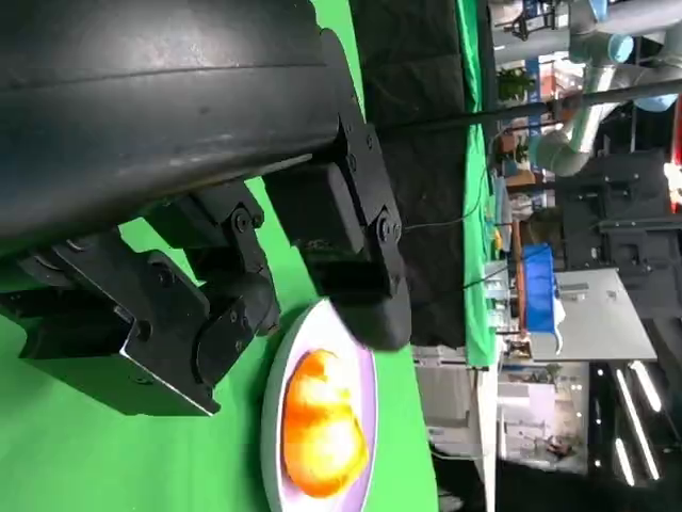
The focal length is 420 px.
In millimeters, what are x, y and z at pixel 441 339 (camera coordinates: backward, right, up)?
(-1156, 261, -227)

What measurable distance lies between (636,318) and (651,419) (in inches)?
169.87

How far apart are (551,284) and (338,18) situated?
932 mm

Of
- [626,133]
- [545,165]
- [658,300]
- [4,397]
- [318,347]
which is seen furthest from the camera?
[626,133]

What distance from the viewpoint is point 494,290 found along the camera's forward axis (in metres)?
1.103

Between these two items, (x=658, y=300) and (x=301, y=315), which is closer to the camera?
(x=301, y=315)

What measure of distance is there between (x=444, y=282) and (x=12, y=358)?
3.315ft

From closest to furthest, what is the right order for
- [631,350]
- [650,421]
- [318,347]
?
[318,347] < [631,350] < [650,421]

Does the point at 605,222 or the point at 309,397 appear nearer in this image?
the point at 309,397

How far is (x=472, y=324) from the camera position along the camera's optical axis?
1099mm

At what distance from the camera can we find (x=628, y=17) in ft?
4.752

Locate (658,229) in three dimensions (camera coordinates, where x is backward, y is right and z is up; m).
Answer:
(-2.161, 1.621, 0.146)

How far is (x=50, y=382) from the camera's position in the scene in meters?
0.155

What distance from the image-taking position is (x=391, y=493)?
53.7 centimetres

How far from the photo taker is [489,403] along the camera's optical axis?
4.820 feet

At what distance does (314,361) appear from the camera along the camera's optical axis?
0.320 meters

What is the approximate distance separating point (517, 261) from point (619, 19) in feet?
3.339

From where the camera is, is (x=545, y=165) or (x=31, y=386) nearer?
(x=31, y=386)

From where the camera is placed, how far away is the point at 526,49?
1575 millimetres

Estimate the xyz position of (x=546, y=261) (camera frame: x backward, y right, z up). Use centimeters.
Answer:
(-114.7, 54.7, -1.2)

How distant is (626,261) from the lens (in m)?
2.181

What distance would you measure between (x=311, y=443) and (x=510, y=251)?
1.161 meters

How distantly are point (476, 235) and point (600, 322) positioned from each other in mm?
768
